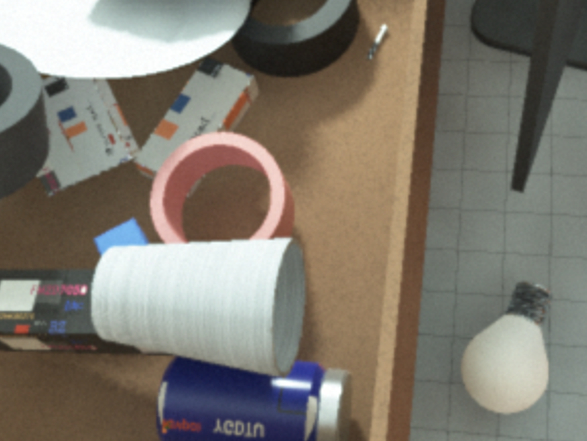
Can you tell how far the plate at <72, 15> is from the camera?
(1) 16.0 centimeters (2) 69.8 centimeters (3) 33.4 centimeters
(2) 69.8 centimeters
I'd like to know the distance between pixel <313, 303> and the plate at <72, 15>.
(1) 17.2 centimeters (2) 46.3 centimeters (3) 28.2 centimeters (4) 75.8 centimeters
(3) 28.2 centimeters
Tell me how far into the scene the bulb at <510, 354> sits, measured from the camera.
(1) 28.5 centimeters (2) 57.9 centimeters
(2) 57.9 centimeters
